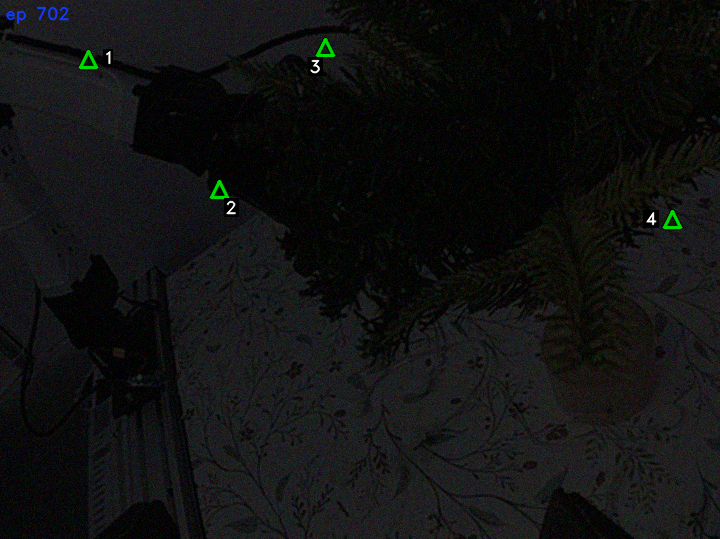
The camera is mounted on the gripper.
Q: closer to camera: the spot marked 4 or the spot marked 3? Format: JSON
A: {"value": "spot marked 4"}
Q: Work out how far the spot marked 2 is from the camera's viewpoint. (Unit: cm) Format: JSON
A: {"value_cm": 44.9}
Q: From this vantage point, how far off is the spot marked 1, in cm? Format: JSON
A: {"value_cm": 38.1}
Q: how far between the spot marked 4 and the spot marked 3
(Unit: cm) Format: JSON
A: {"value_cm": 57.5}
